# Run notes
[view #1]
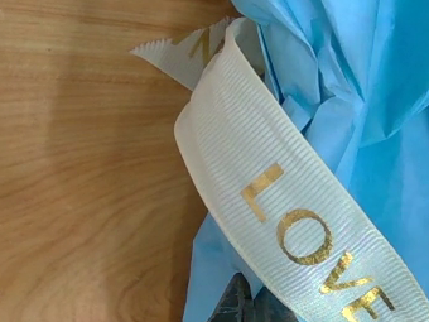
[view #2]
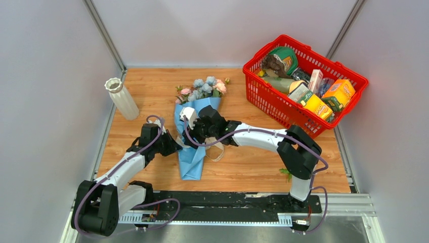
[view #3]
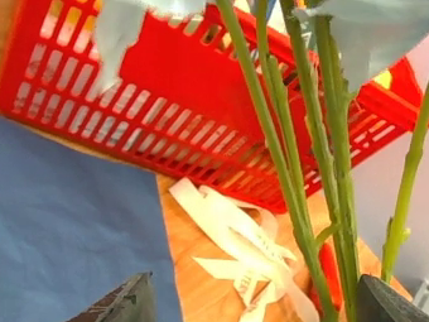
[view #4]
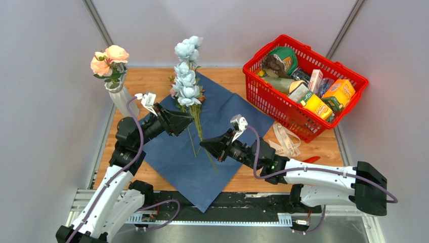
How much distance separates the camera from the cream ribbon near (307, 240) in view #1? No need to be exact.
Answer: About 10 centimetres.
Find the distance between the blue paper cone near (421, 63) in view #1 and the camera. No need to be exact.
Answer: About 12 centimetres.
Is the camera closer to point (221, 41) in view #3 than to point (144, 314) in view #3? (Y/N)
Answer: N.
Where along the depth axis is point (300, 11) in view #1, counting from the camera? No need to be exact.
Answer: About 12 centimetres.
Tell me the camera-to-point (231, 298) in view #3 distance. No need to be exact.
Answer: About 58 centimetres.
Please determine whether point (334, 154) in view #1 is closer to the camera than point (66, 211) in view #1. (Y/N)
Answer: Y.
